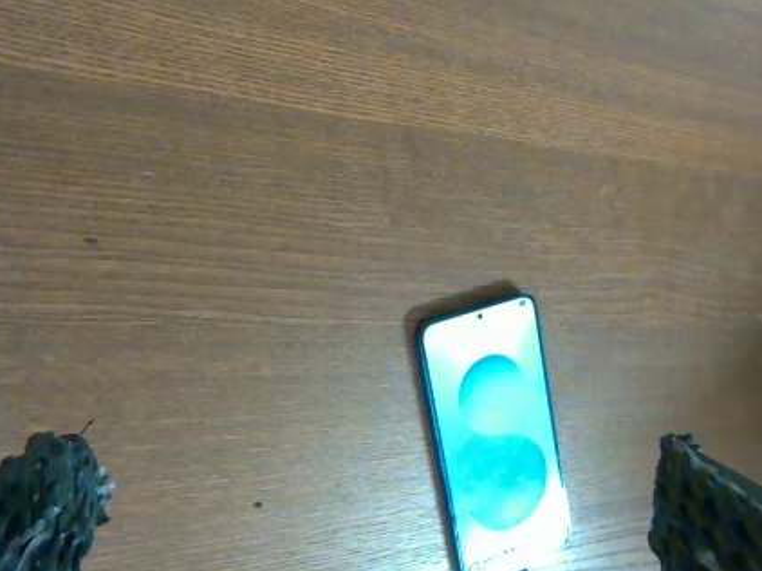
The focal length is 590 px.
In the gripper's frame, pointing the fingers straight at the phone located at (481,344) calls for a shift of 5.1cm to the right and 10.6cm down.
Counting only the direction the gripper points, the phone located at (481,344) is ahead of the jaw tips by 19.6cm.
